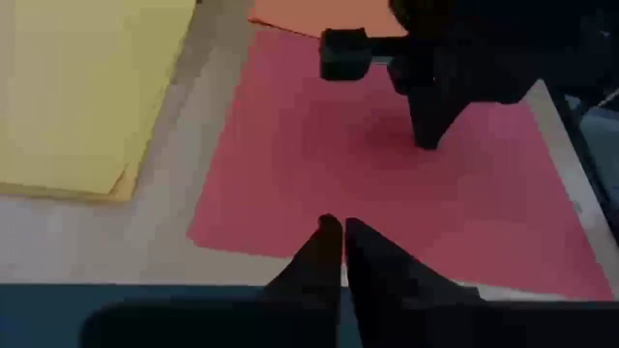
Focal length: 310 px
Depth to point (44,313), please. I need it in m.
Answer:
The camera is 0.169 m from point (44,313).
What is the true 3D distance from point (389,217) to point (44,313), in m?
Answer:
Roughly 0.225 m in a straight line.
is point (459,238) behind point (208,255) depth-wise
Yes or no?
Answer:
Yes.
